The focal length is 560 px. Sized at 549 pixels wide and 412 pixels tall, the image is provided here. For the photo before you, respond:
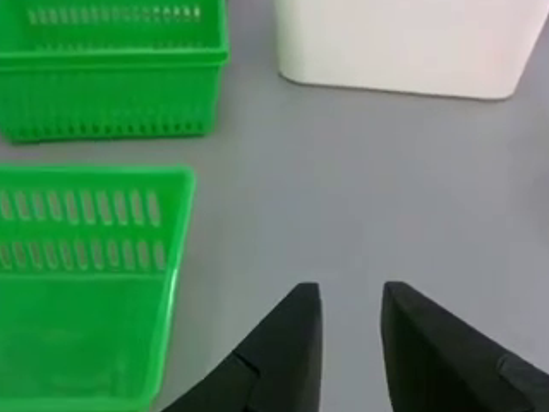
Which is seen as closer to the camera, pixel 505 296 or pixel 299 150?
pixel 505 296

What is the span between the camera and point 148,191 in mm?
242

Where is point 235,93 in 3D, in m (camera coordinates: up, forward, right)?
(0.079, 0.401, -0.027)

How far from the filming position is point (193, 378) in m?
0.229

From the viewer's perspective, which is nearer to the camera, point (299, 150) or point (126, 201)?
point (126, 201)

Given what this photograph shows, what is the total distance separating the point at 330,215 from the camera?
0.302 m

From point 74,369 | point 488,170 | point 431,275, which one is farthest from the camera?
point 488,170

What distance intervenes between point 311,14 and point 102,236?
20.7 cm

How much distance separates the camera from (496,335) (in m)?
0.241

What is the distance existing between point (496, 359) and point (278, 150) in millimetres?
285

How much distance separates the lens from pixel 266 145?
1.154 feet

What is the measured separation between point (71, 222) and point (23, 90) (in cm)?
11.2

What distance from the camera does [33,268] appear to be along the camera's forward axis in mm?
264

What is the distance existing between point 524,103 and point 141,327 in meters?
0.305

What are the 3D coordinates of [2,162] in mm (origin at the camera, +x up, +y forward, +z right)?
(25, 337, -158)

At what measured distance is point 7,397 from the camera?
221 mm

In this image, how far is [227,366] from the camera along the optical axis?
0.072 metres

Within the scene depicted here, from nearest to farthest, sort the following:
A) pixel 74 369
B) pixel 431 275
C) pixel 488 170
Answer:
1. pixel 74 369
2. pixel 431 275
3. pixel 488 170

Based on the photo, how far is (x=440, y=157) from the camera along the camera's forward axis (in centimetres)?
34.2

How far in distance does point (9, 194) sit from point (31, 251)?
2.9cm

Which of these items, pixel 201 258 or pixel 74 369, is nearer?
pixel 74 369

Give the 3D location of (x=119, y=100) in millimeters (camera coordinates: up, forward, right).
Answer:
(61, 331, -89)

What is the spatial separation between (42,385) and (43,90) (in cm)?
17.1
